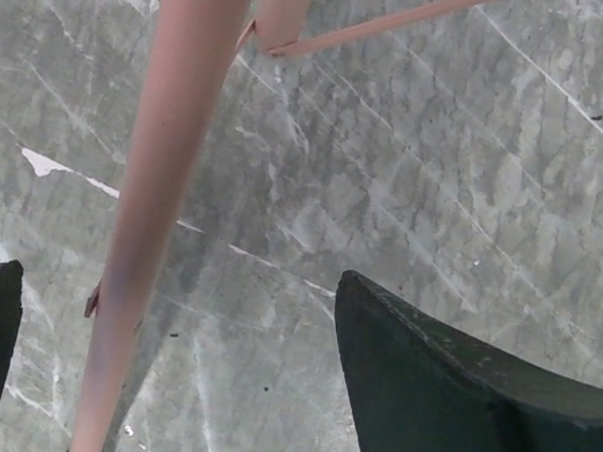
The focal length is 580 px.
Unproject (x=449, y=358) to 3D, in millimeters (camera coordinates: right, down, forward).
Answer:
(22, 20, 94)

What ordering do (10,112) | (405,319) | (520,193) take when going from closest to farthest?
(405,319)
(10,112)
(520,193)

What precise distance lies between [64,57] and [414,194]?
186 millimetres

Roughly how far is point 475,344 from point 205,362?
198 millimetres

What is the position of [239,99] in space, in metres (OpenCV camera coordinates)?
(-0.031, -0.063, 0.285)

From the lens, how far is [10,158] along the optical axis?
0.880 feet

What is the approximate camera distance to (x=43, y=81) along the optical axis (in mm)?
272

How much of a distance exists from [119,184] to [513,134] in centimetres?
19.4

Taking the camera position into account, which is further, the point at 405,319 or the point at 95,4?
the point at 95,4

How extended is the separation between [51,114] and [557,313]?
0.26 metres

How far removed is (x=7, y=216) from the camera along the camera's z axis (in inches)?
10.51

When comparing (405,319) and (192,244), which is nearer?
(405,319)

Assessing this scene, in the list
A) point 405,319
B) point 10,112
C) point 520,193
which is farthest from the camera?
point 520,193

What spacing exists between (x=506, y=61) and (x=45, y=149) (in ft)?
0.76

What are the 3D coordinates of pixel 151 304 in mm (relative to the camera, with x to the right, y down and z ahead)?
(-73, 38, 276)

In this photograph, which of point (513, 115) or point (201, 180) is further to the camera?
point (513, 115)

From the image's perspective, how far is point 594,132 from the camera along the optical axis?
1.013 ft

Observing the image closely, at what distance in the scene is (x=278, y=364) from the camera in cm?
28.3

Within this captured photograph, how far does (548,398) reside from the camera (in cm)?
7.8

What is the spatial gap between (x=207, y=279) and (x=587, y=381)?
18.7 centimetres

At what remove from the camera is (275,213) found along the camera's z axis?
286mm

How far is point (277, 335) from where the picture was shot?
28.4 centimetres

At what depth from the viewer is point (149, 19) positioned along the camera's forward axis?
0.920ft
